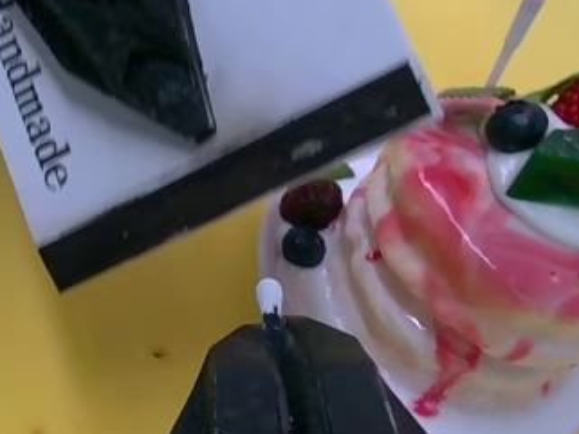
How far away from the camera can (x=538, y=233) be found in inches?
7.23

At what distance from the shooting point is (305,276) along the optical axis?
0.744 feet

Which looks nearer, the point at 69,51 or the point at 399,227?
the point at 69,51

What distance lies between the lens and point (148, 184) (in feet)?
0.462

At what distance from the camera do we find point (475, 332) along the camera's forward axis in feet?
0.629

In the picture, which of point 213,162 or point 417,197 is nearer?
point 213,162

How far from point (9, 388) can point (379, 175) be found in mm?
125

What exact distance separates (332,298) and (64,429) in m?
0.091

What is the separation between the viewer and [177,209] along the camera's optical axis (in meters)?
0.143

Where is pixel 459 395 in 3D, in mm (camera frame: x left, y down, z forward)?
(-49, 53, 210)

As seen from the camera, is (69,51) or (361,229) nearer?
(69,51)

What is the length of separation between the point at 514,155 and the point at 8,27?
129mm

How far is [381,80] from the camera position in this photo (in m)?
0.139

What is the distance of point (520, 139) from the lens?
7.51 inches

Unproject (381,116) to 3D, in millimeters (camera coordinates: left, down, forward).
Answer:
(-17, -19, 141)

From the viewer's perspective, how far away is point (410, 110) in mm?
141

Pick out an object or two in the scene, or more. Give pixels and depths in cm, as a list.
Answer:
- match (269, 301): 10.1 cm
